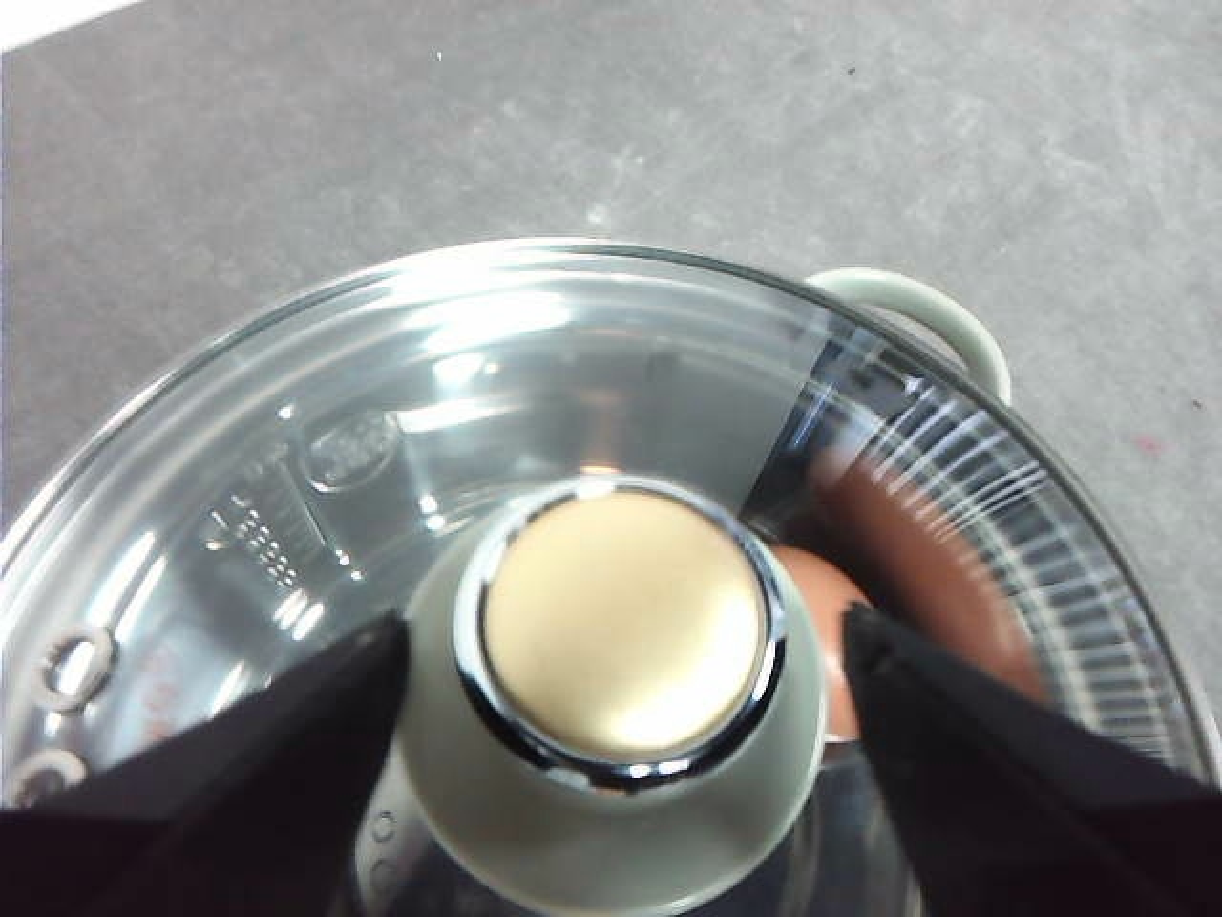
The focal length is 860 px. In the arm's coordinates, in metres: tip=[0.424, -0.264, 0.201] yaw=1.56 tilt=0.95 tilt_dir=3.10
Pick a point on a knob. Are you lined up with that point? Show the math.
Knob: at (625, 621)
Where the gripper would land if it went straight down: (624, 635)
Gap right in the picture ~ 0.000 m
Gap up in the picture ~ -0.003 m
Picture right, in the arm's axes = (cos(yaw), sin(yaw)) = (cos(1.56), sin(1.56)) = (0.011, 1.000)
Picture up, in the arm's axes = (-sin(yaw), cos(yaw)) = (-1.000, 0.011)
Move = gap right * picture right + gap up * picture up = 0.000 * (0.011, 1.000) + (-0.003) * (-1.000, 0.011) = (0.003, 0.000) m
Goal = tip + move = (0.424, -0.264) + (0.003, 0.000) = (0.427, -0.264) m
Length of the move = sqrt(0.003**2 + 0.000**2) = 0.003 m
Lined up (within 0.02 m)? 0.003 < 0.02, so yes
